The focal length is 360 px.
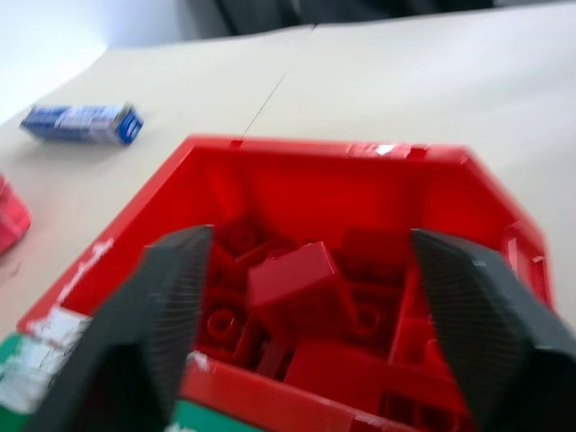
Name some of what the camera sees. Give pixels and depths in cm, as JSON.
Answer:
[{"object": "red block", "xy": [292, 274], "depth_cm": 15.6}]

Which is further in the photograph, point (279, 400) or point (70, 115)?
point (70, 115)

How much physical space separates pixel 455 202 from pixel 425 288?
0.243 feet

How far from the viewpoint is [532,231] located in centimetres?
14.3

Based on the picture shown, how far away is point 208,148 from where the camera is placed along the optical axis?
0.648 ft

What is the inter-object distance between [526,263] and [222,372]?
0.123 meters

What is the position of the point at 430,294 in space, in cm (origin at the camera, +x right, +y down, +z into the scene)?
(3.6, 2.0, 9.0)

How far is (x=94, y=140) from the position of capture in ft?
1.355

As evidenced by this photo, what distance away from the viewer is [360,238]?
185 mm

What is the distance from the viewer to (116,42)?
2.141 feet

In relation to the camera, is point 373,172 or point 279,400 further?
point 373,172

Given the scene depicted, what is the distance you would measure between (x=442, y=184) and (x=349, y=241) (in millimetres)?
56

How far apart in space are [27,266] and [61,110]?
24.4 cm

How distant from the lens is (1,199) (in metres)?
0.295

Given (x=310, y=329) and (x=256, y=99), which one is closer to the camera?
(x=310, y=329)

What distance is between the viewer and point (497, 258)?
7.5 centimetres

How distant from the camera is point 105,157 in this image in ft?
1.265

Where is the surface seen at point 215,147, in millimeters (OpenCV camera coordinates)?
(-40, -39, 195)
